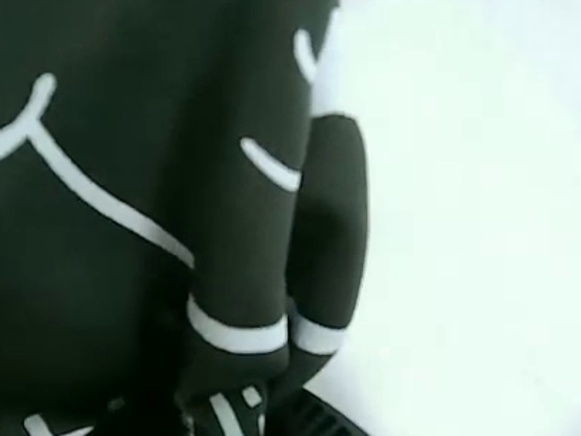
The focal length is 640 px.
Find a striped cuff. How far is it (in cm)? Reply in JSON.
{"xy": [231, 331], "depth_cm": 10.7}
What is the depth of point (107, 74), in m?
0.10
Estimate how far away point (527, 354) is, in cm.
11.9
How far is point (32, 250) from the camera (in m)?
0.11
